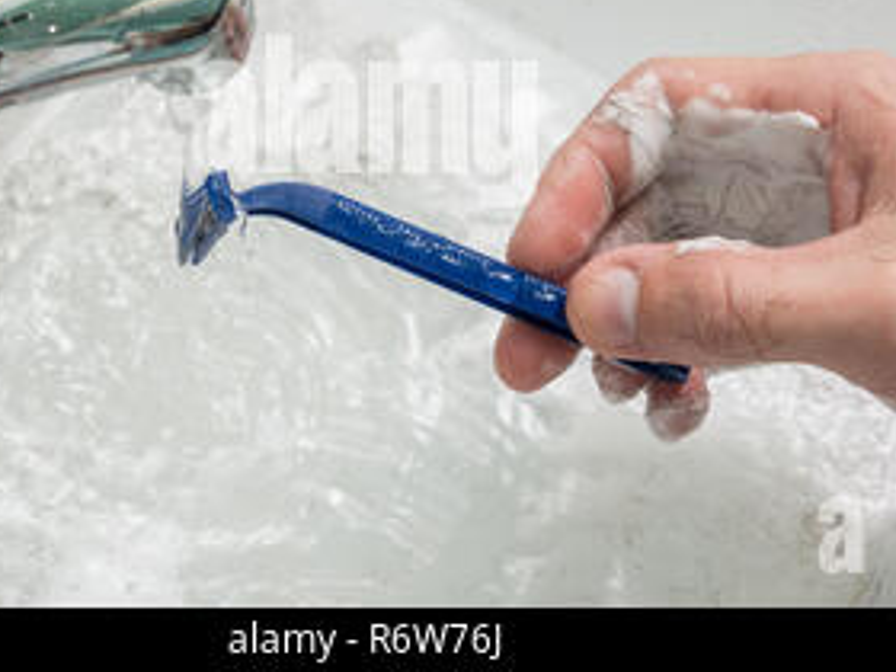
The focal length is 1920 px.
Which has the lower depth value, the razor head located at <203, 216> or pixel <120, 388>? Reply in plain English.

Should be the razor head located at <203, 216>.

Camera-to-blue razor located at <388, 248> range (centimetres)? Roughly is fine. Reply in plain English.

The camera is 39cm from the blue razor located at <388, 248>.

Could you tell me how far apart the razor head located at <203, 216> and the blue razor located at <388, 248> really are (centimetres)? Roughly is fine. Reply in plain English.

Around 4cm.

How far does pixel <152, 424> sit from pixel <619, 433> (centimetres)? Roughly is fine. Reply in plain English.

Roughly 12cm.

